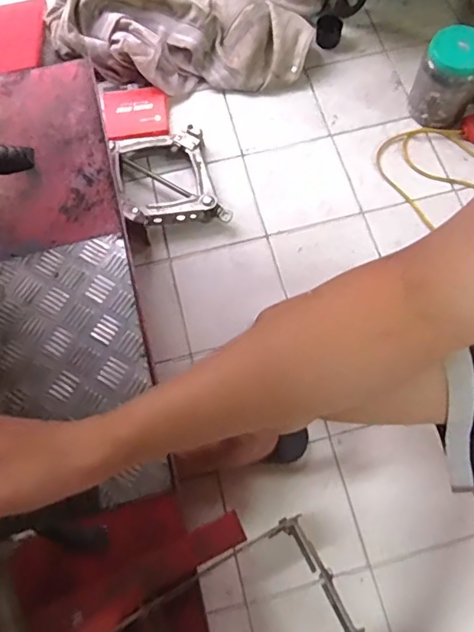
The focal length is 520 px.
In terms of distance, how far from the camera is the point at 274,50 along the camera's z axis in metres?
1.090

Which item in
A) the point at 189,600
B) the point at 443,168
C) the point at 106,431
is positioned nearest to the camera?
the point at 106,431

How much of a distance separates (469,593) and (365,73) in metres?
1.016

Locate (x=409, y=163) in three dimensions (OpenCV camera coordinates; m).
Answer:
(0.351, -0.312, 1.023)

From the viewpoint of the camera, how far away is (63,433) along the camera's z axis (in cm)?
32.6

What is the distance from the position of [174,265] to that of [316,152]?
1.254 feet

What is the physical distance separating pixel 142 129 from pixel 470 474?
0.892m

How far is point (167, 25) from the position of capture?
3.578 feet

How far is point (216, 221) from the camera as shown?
100.5 centimetres

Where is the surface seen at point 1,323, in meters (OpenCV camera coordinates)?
(-0.350, 0.009, 0.777)

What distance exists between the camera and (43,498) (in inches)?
12.08

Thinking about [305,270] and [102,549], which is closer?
[102,549]

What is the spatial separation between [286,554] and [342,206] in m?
0.627

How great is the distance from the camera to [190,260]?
992mm

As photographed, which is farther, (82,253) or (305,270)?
(305,270)

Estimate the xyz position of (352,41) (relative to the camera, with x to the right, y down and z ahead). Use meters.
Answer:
(0.269, -0.638, 1.149)

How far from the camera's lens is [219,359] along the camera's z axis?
354mm

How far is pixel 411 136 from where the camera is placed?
104.6cm

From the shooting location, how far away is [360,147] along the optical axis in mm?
1048

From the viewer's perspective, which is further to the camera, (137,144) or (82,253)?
(137,144)

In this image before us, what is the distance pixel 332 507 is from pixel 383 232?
0.503 meters

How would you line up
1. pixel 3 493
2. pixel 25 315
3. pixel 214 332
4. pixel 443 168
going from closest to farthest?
pixel 3 493
pixel 25 315
pixel 214 332
pixel 443 168

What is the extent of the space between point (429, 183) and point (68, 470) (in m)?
0.919
